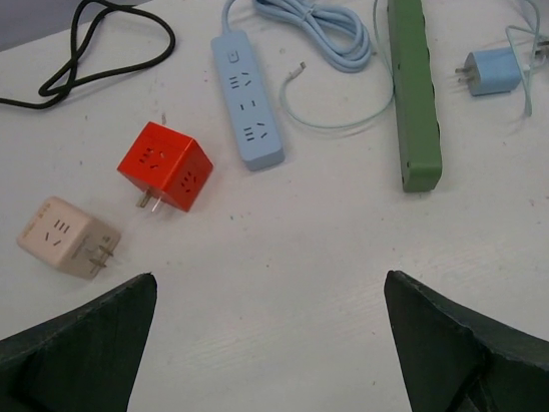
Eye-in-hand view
Prompt: If you stretched a string from the spot at pixel x=147, y=97 straight to the spot at pixel x=439, y=42, how long would it be in cm?
Response: Approximately 34.6 centimeters.

Prompt: need distance the spot at pixel x=293, y=411 to the spot at pixel x=187, y=255
In cm, please.
Response: Approximately 17.5 centimeters.

Prompt: How far does the spot at pixel x=293, y=411 lie from the point of view of this shot in cm?
Response: Approximately 32.2 centimeters.

Prompt: If I'm looking through this camera, how far away is the spot at pixel x=124, y=221 in cm?
Response: Approximately 42.0 centimeters.

Prompt: how far away is the spot at pixel x=302, y=200 from the spot at pixel x=362, y=64
In cm, please.
Response: Approximately 17.1 centimeters.

Prompt: From where this photo was taken, how far away is the spot at pixel x=362, y=64 in cm?
Response: Approximately 43.0 centimeters.

Prompt: Is the spot at pixel x=187, y=255 set back farther from the camera than the spot at pixel x=147, y=97? Return a boolean.
Response: False

Prompt: How far does the spot at pixel x=302, y=200 lie from the point of view of this shot in cm?
Response: Approximately 39.2 centimeters.

